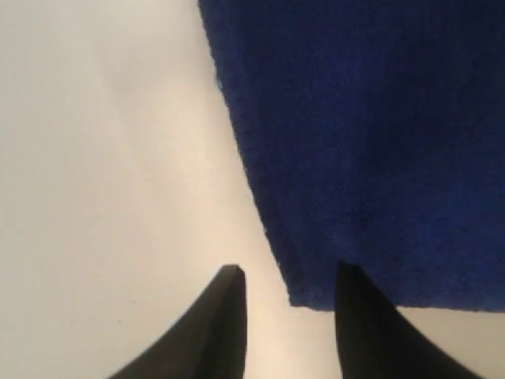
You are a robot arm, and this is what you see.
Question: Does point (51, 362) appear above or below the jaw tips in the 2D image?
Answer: Below

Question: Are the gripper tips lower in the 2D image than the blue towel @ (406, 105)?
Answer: Yes

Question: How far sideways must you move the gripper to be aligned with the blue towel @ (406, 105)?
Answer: Right by 3.0 centimeters

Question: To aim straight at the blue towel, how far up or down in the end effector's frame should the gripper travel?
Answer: Up by 4.7 centimeters

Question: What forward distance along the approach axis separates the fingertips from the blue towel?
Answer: 1.7 centimeters

